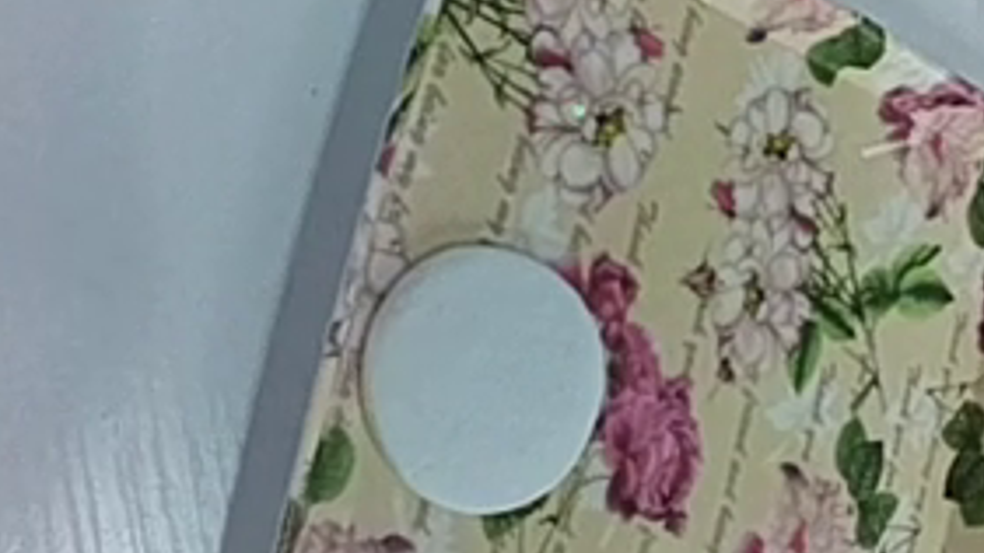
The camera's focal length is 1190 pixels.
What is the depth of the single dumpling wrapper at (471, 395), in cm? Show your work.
Actual size ≈ 5.4 cm
Opposite edges: (422, 495), (538, 263)
Size in the image = √((538 − 422)² + (495 − 263)²) = 259 px
Depth = focal length × actual size ÷ size in the image = 1190 × 5.4 ÷ 259 = 24.8 cm
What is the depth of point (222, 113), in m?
0.214
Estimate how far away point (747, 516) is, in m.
0.285
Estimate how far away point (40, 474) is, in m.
0.190
